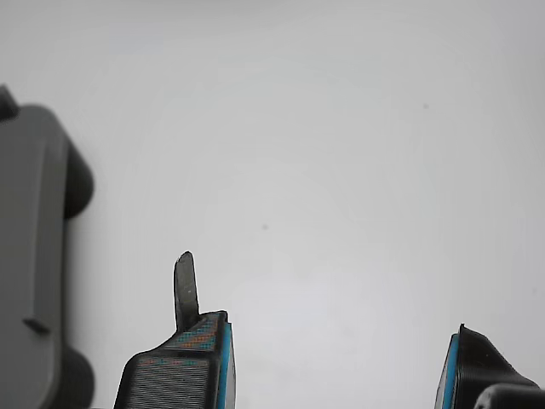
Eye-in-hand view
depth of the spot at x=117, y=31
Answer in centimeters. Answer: Estimated at 37.8 cm.
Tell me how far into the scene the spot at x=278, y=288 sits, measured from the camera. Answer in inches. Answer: Roughly 11.5 in from the viewpoint.
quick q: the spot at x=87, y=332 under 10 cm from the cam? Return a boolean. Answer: false
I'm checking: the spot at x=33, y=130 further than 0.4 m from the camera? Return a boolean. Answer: false
